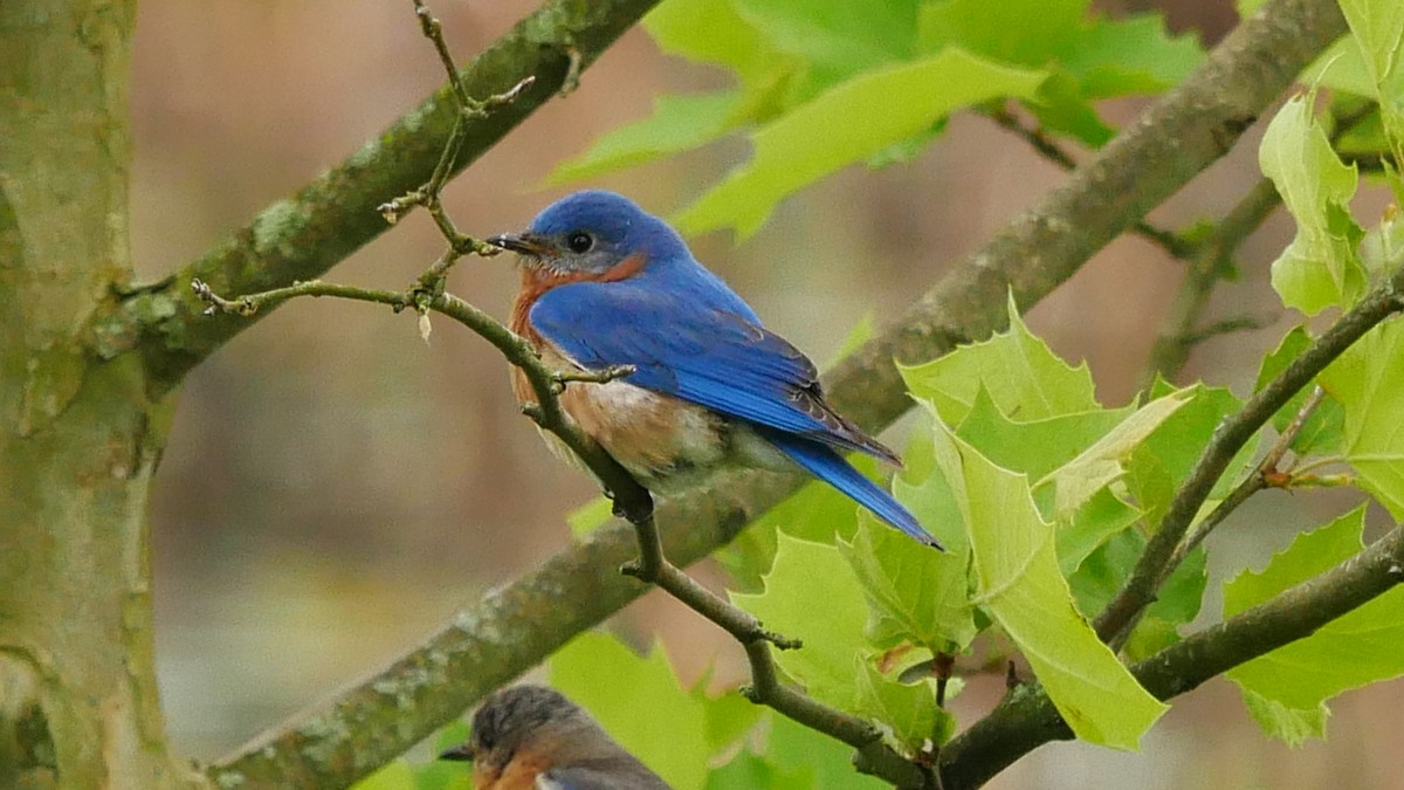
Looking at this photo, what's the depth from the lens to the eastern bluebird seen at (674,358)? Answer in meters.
0.800 m
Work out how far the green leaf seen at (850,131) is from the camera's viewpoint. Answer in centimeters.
75.5 cm
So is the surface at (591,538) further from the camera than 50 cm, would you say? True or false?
true
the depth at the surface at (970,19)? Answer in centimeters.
81.6 cm
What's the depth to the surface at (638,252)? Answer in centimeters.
87.8 cm
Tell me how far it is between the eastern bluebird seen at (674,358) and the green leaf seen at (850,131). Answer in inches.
3.5 in
